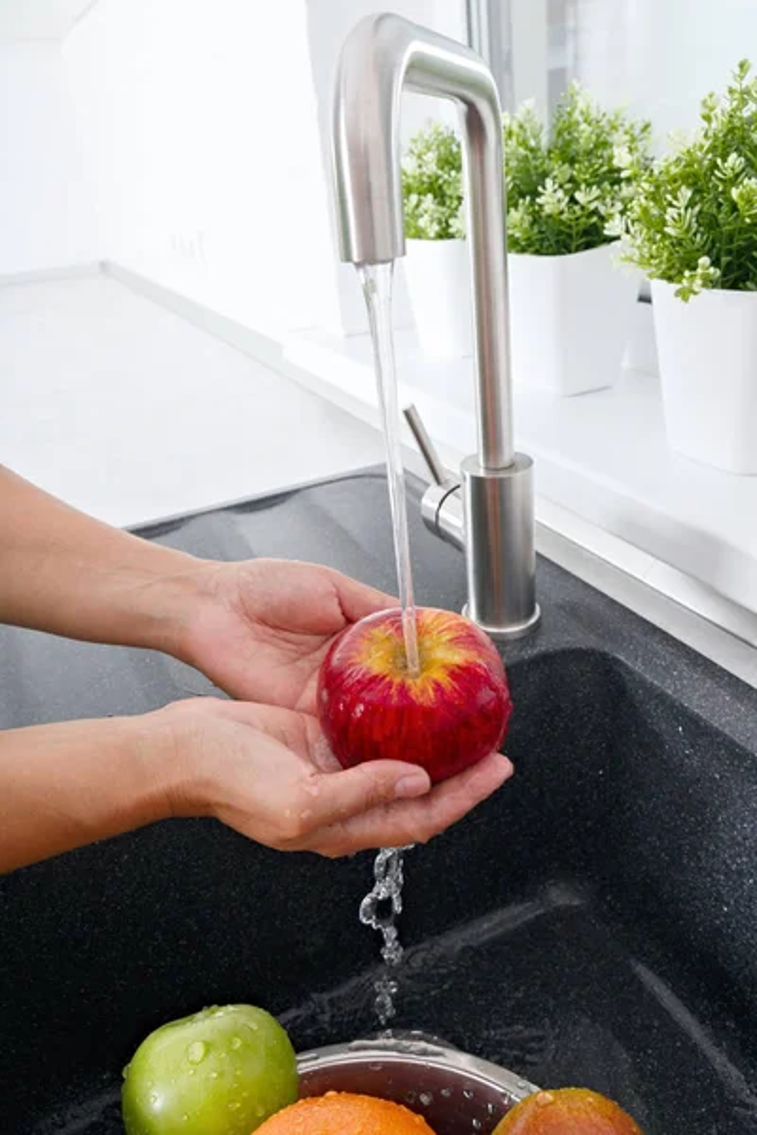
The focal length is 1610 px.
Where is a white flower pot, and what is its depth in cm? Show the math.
Location: (570, 318)
Edges: (557, 394), (581, 252)
Size in the image = sqrt((581 - 557)**2 + (394 - 252)**2) = 144 px
True size ~ 9.4 cm
Distance from the camera = focal length * true size / size in the image = 1610 * 9.4 / 144 = 105.1 cm
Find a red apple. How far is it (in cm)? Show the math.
Location: (409, 700)
Edges: (318, 689), (510, 698)
Size in the image = sqrt((510 - 318)**2 + (698 - 689)**2) = 192 px
True size ~ 8.7 cm
Distance from the camera = focal length * true size / size in the image = 1610 * 8.7 / 192 = 73.0 cm
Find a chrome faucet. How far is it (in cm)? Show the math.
Location: (487, 235)
Edges: (390, 19), (521, 632)
Size in the image = sqrt((521 - 390)**2 + (632 - 19)**2) = 627 px
True size ~ 30.1 cm
Distance from the camera = focal length * true size / size in the image = 1610 * 30.1 / 627 = 77.3 cm
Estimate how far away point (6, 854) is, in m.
0.715
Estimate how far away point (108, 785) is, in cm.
72.3
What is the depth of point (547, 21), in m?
1.294
